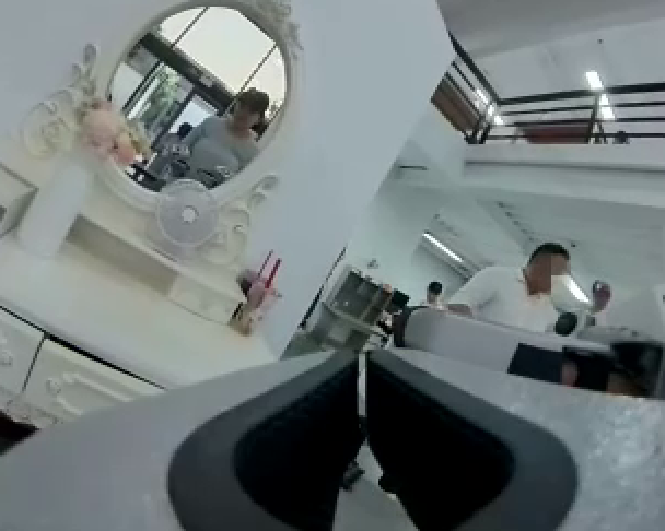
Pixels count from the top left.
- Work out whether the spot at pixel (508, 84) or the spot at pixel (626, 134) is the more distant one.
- The spot at pixel (508, 84) is the farther one.
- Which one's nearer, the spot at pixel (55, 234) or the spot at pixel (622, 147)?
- Should be the spot at pixel (55, 234).
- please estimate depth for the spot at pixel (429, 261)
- 15.6 feet from the camera.
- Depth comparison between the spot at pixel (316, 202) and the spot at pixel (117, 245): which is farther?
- The spot at pixel (316, 202) is deeper.
